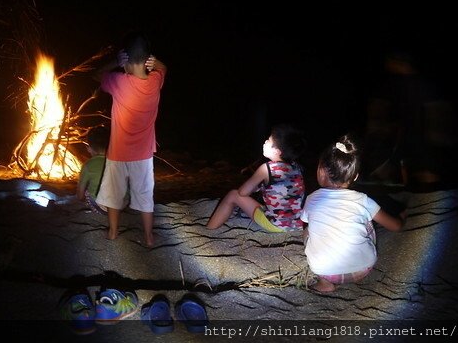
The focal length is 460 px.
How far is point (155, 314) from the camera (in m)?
2.941
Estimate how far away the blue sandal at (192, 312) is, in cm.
296.1
